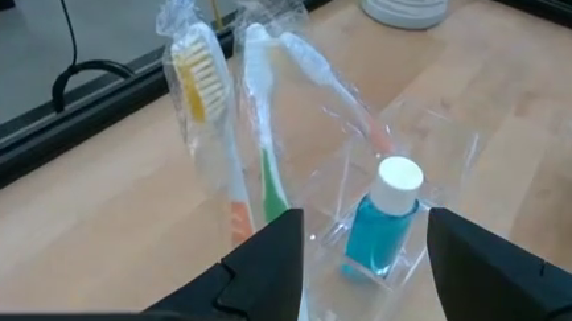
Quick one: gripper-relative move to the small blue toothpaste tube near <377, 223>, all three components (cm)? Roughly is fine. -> right: 2, then down: 6, then forward: 10
